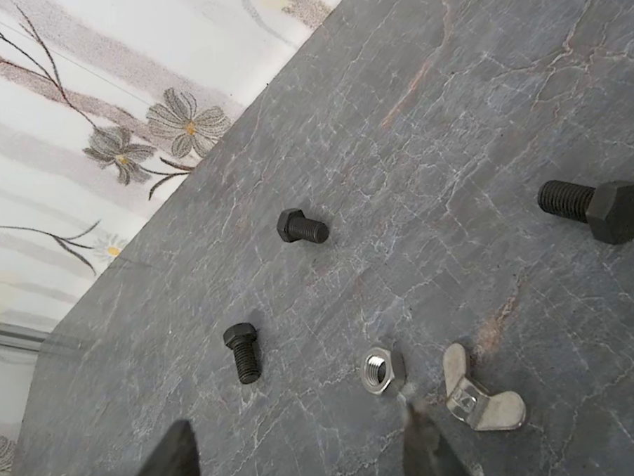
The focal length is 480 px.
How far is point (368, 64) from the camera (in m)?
0.408
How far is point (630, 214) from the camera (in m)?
0.201
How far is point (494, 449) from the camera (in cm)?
22.2
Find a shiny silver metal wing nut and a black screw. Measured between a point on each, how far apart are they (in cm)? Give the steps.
Shiny silver metal wing nut: pixel (488, 412), depth: about 21.6 cm
Black screw: pixel (610, 207), depth: about 19.7 cm
Difference across the image: about 9.8 cm
Depth difference = 21.6 - 19.7 = 1.9 cm
Distance = sqrt(difference across the image^2 + depth difference^2) = sqrt(9.8^2 + 1.9^2) = 10.0 cm
